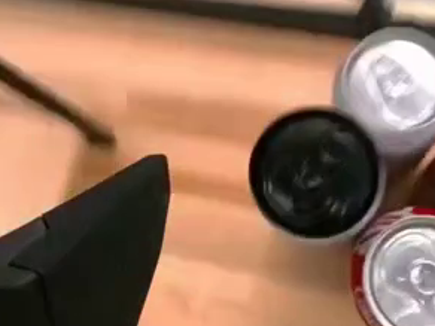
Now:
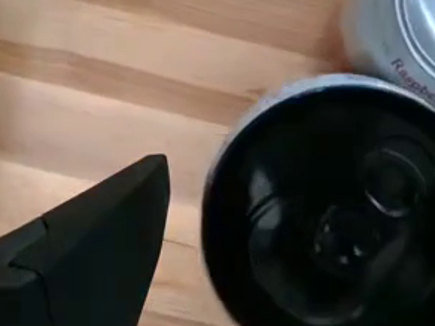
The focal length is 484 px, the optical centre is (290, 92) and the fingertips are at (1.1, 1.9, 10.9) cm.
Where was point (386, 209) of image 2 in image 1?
[333, 158]
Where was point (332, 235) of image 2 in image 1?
[306, 172]
